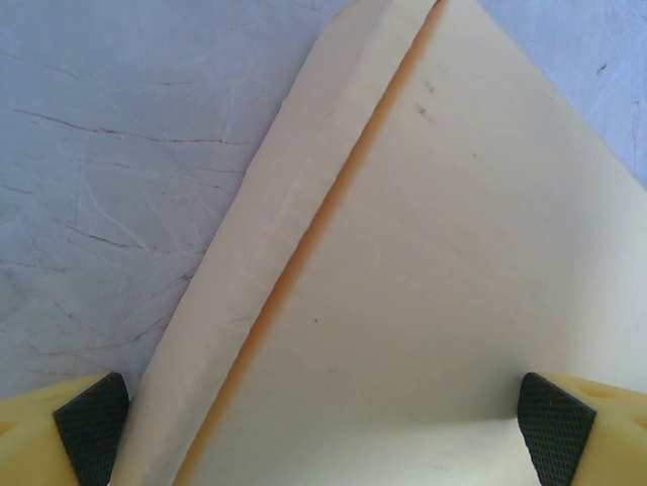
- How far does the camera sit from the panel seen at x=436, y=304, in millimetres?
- approx. 77 mm
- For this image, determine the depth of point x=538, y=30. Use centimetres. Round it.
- approx. 11 cm
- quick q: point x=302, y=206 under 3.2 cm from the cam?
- no
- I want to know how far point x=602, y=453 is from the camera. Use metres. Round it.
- approx. 0.07 m
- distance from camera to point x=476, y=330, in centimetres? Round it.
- approx. 8 cm
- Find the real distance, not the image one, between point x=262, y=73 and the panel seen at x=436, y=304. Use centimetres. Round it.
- approx. 6 cm
